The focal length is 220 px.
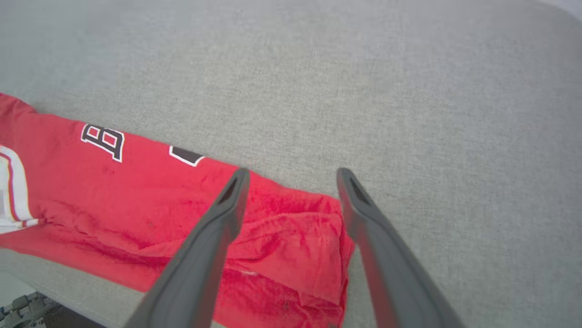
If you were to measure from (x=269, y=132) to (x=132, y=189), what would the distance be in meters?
0.14

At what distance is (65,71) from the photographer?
0.959 ft

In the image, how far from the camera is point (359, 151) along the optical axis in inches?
7.94

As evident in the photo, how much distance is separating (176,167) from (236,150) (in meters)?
0.06

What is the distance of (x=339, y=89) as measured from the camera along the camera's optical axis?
231 mm

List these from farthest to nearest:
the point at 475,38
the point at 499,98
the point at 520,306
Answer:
the point at 475,38 → the point at 499,98 → the point at 520,306

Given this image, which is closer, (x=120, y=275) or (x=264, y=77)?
(x=120, y=275)

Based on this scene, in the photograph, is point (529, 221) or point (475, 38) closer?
point (529, 221)

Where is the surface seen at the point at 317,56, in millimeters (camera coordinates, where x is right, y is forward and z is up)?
(32, 253, 121)

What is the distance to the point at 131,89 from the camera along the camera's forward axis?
26.2cm

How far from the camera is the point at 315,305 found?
0.16 m

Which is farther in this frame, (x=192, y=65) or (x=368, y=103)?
(x=192, y=65)

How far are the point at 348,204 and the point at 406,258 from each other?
0.087 ft

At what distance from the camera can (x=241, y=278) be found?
0.17 meters

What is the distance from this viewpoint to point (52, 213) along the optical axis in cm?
20.1

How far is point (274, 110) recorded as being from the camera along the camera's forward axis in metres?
0.23

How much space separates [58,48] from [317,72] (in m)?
0.40

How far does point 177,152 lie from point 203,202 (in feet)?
0.20

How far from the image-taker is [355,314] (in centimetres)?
16.3

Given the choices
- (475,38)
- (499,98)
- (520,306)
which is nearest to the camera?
(520,306)

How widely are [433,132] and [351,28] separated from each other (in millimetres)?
162

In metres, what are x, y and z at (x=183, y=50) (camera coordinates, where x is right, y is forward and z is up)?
(-0.135, 0.280, 0.141)

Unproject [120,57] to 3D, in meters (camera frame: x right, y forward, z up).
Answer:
(-0.225, 0.289, 0.140)
